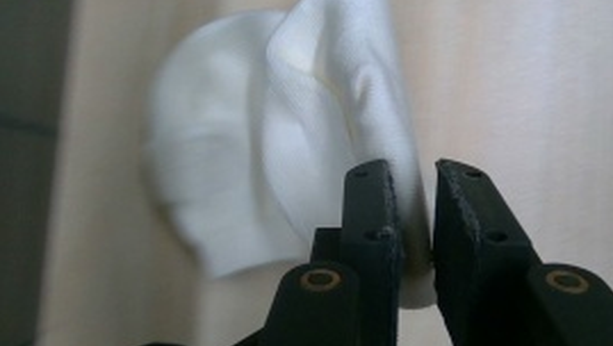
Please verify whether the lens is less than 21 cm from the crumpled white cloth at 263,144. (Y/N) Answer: Y.
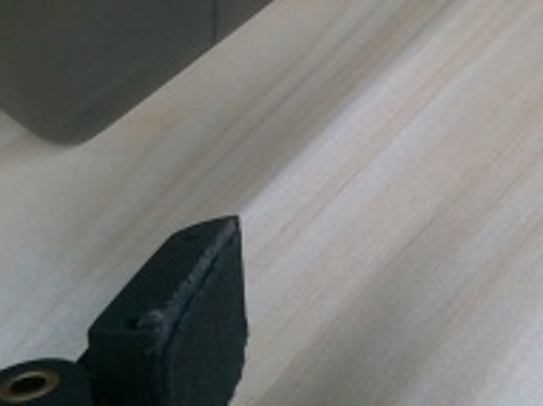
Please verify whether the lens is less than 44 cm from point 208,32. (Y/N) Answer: Y.
